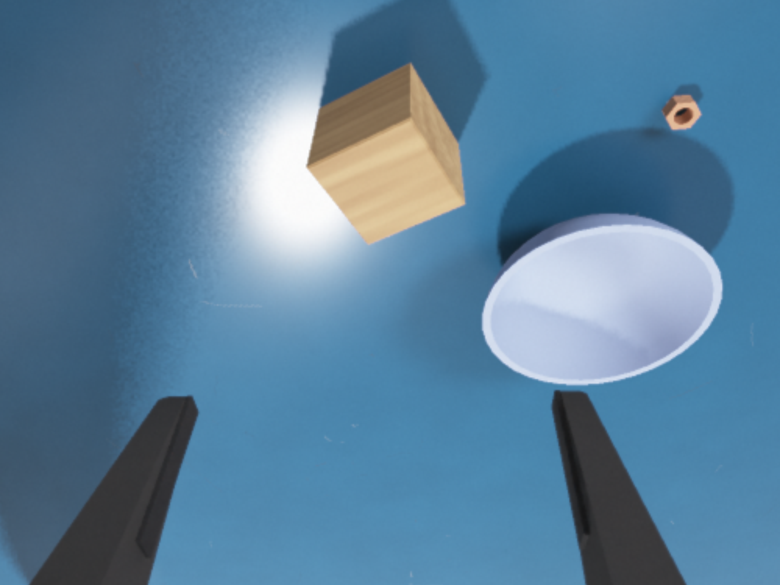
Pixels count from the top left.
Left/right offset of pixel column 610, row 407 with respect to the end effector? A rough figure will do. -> 10 centimetres to the right.
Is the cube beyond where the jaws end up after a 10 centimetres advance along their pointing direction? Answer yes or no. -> No.
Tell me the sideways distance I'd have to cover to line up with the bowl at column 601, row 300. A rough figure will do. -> 8 centimetres to the right.
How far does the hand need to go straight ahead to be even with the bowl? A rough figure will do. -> Approx. 11 centimetres.
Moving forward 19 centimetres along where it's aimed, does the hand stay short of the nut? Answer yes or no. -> No.
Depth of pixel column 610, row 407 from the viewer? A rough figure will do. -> Approx. 31 centimetres.
